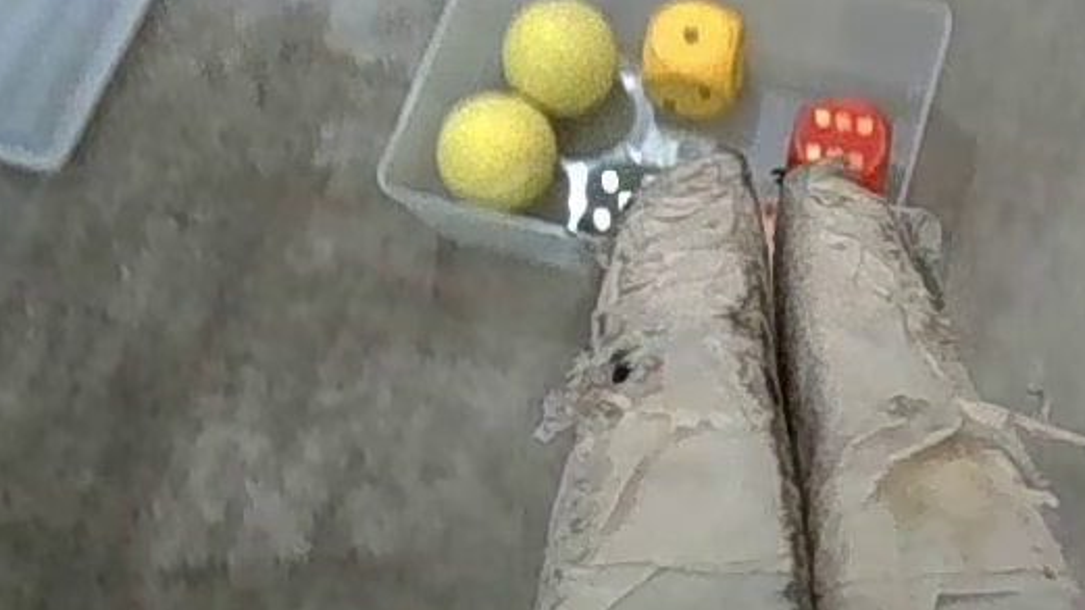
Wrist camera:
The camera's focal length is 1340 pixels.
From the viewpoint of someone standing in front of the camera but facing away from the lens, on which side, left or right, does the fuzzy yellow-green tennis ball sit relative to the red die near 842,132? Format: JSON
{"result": "left"}
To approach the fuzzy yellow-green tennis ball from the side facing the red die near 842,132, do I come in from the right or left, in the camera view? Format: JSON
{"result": "right"}
